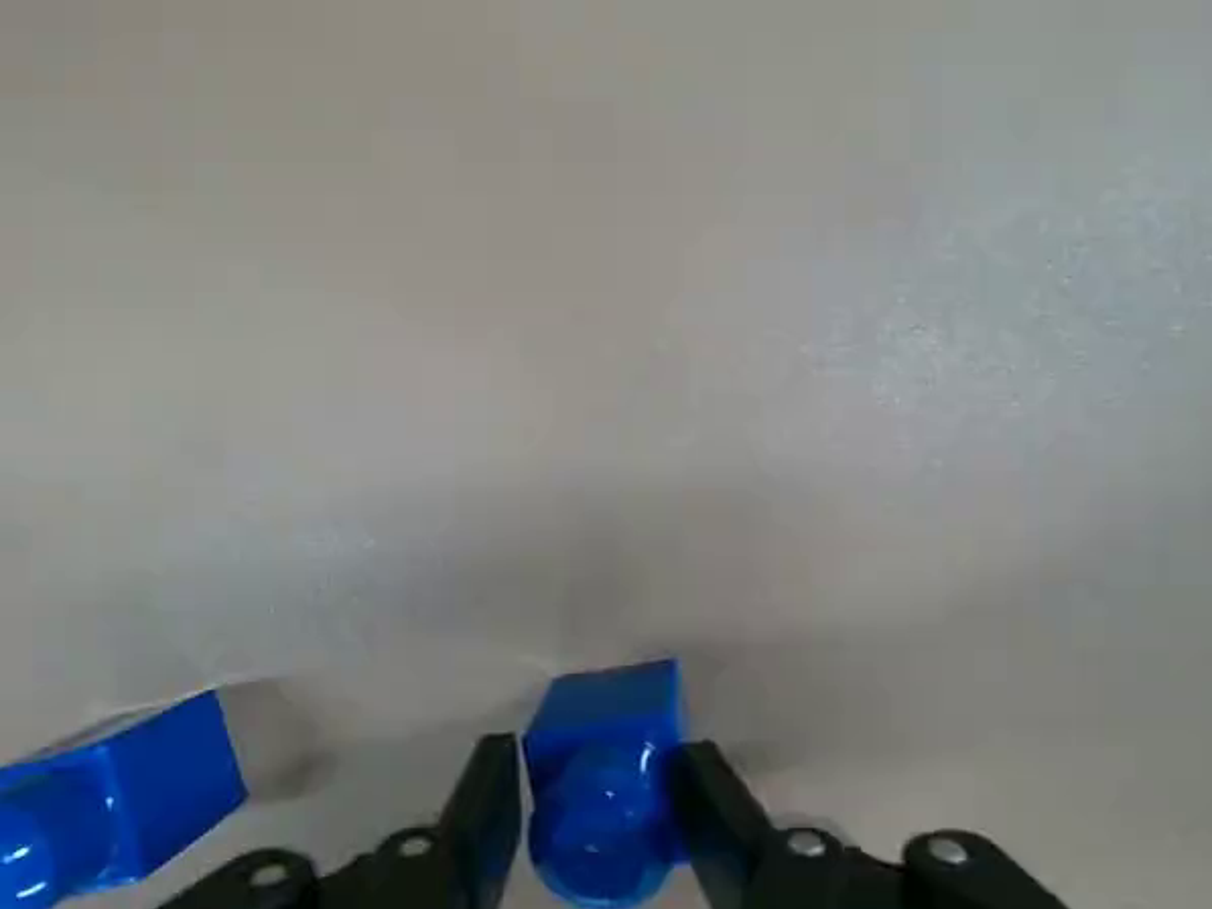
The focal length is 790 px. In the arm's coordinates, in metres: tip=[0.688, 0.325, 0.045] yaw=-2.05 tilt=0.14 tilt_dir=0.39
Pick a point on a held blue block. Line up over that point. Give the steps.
Held blue block: pixel (606, 713)
Going straight down, the gripper lands at: (609, 765)
Offset right in the picture: about -0.001 m
Offset up in the picture: about 0.010 m
Picture right, in the arm's axes = (cos(yaw), sin(yaw)) = (cos(-2.05), sin(-2.05)) = (-0.461, -0.887)
Picture up, in the arm's axes = (-sin(yaw), cos(yaw)) = (0.887, -0.461)
Move = offset right * picture right + offset up * picture up = -0.001 * (-0.461, -0.887) + 0.010 * (0.887, -0.461) = (0.009, -0.004) m
Target = tip + move = (0.688, 0.325) + (0.009, -0.004) = (0.697, 0.321) m
Distance to move = sqrt(0.009^2 + (-0.004)^2) = 0.010 m
Lined up before moving (within 0.02 m)? 0.010 < 0.02, so yes
